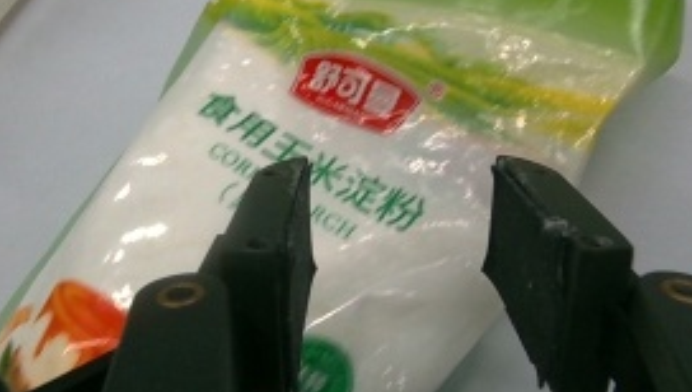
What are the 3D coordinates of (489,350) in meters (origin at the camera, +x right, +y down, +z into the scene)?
(0.040, 0.043, 0.153)

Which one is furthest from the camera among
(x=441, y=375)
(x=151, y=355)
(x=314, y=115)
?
(x=314, y=115)

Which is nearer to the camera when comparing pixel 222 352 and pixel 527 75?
pixel 222 352

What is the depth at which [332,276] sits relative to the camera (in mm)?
143

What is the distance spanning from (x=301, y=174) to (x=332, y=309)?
0.052 m

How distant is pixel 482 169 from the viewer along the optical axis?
155 millimetres

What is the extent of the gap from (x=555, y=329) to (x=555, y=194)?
0.022 m

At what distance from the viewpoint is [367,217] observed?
0.153m

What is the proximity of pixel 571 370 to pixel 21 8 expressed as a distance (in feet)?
0.879

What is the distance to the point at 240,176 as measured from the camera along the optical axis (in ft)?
0.529

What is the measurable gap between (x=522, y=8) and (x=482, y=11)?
0.012 meters

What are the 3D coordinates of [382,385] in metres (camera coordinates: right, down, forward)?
(0.010, 0.048, 0.141)

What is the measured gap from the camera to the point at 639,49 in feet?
0.517

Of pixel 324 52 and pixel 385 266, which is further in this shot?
pixel 324 52

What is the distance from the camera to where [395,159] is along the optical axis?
0.160 metres

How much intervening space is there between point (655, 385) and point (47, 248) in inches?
7.60

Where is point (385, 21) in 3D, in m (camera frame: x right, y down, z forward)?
(0.013, -0.055, 0.173)

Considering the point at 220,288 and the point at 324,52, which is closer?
the point at 220,288

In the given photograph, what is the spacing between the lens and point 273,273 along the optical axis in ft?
0.245

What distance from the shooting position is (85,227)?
159 millimetres

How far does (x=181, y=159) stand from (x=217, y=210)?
0.84 inches

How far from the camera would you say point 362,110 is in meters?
0.165

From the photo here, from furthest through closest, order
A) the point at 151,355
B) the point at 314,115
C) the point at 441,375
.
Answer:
the point at 314,115 > the point at 441,375 > the point at 151,355
